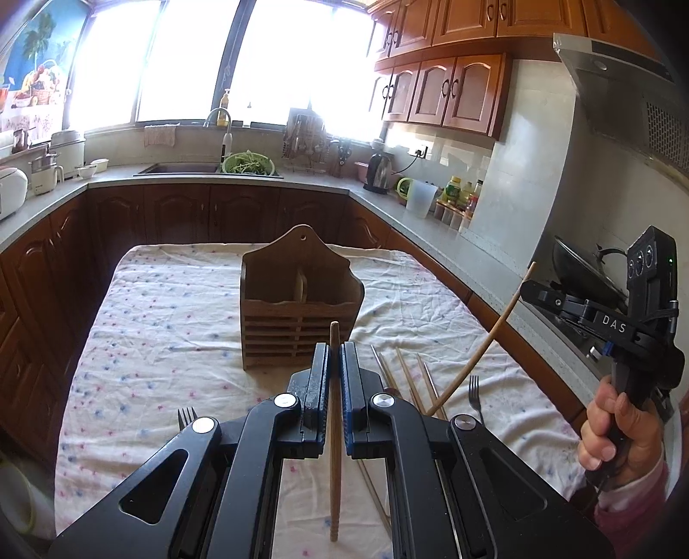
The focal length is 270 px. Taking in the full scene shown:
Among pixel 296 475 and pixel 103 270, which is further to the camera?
pixel 103 270

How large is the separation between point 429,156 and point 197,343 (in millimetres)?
1713

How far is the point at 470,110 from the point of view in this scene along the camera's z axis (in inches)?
34.18

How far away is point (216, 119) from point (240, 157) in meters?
0.38

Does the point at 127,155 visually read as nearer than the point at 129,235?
No

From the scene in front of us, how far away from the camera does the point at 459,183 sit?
49.76 inches

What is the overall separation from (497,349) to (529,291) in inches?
14.87

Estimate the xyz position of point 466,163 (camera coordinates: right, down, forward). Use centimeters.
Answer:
(75.0, -66.1, 124.0)

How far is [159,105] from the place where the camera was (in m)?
1.30

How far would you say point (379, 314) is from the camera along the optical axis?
1.705 feet

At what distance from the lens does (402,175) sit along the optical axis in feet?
5.79

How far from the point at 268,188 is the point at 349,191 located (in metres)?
0.43

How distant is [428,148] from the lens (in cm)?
152.4

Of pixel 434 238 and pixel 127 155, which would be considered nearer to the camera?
pixel 434 238

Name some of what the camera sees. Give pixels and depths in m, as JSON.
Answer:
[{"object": "wooden holder", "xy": [297, 318], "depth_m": 0.315}, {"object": "cloth-covered counter", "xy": [172, 327], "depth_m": 0.366}, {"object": "fork", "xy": [475, 394], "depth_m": 0.368}]

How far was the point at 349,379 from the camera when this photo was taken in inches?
3.28

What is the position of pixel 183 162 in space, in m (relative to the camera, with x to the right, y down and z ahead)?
(-0.957, -0.774, 1.405)

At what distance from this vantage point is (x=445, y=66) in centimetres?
92.3
